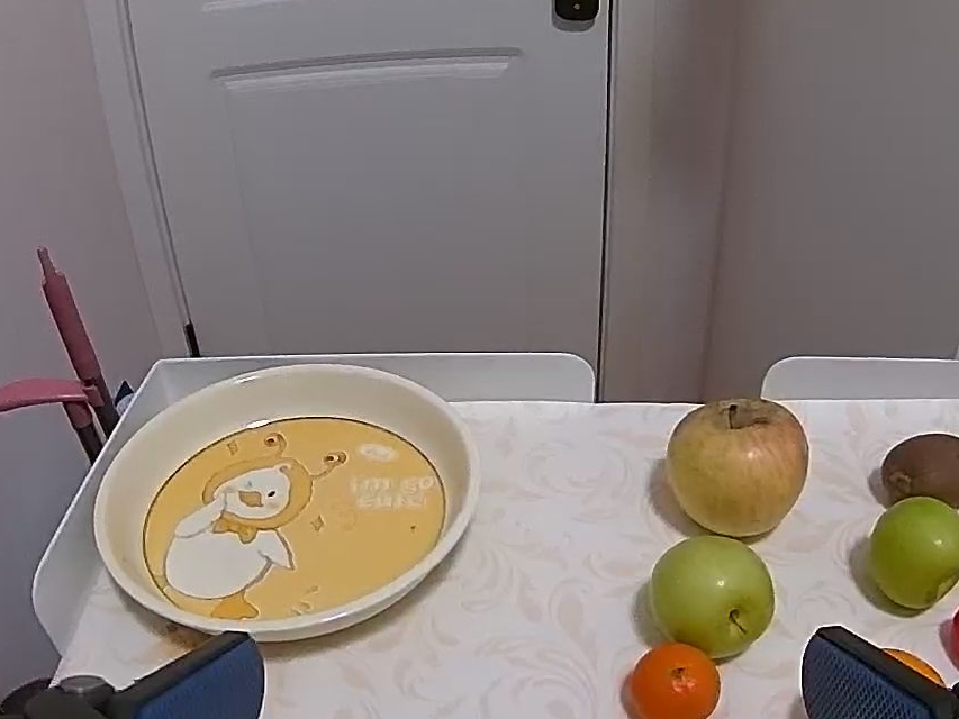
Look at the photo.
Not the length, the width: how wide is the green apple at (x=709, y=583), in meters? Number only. 0.057
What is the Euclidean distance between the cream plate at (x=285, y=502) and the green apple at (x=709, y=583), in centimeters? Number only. 23.2
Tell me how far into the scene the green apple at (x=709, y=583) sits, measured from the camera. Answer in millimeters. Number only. 347
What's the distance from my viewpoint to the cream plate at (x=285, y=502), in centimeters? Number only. 44.2
